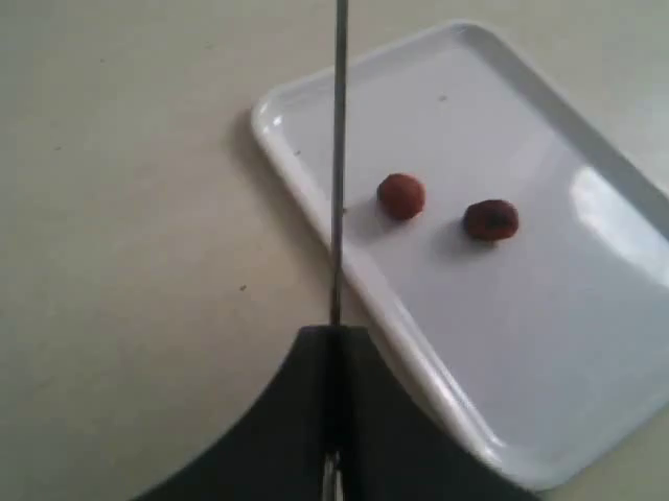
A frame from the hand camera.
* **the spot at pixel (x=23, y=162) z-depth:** 300 mm
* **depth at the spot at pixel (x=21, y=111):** 318 mm
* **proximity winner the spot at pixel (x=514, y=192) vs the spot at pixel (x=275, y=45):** the spot at pixel (x=514, y=192)
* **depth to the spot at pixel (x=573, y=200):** 308 mm
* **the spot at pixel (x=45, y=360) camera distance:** 247 mm
